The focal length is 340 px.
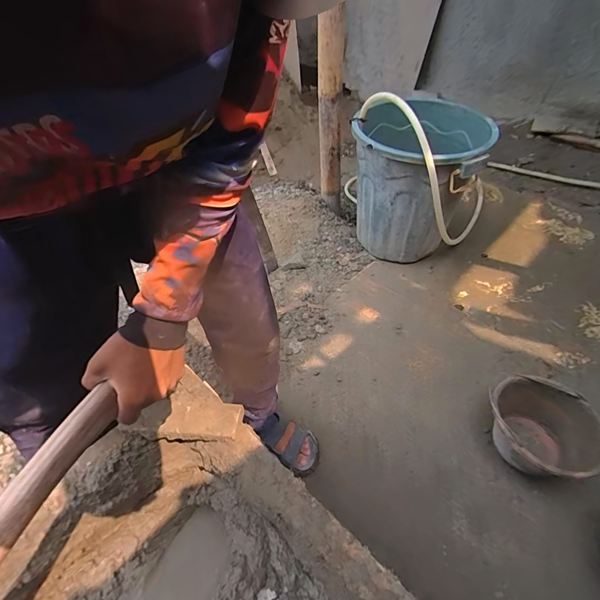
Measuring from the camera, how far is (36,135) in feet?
0.687

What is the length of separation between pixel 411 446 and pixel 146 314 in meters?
0.876

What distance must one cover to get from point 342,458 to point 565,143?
2151mm

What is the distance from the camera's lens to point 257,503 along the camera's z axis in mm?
616

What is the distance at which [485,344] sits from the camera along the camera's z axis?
1151 millimetres

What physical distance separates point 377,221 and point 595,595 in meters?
1.158

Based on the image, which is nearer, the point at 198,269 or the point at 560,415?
the point at 198,269

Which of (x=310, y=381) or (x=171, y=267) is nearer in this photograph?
(x=171, y=267)

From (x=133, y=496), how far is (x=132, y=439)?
11.2cm

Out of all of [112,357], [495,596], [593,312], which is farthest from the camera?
[593,312]

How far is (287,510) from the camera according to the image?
0.565 m

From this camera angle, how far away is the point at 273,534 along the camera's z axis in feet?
2.182

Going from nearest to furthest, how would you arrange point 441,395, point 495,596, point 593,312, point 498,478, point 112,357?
point 112,357 → point 495,596 → point 498,478 → point 441,395 → point 593,312

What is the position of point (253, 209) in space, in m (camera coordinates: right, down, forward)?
(-0.079, -0.153, 0.577)

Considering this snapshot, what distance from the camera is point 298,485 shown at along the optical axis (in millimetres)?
580

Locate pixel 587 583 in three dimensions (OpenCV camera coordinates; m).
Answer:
(0.628, 0.619, 0.727)

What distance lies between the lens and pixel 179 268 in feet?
1.166

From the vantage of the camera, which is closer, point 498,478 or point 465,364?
point 498,478

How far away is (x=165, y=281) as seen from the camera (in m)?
0.351

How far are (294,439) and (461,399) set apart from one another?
1.734 ft

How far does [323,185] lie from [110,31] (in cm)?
146.9

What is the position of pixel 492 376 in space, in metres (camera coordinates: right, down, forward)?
(0.606, 0.242, 1.062)

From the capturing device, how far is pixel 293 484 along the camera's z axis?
581 mm
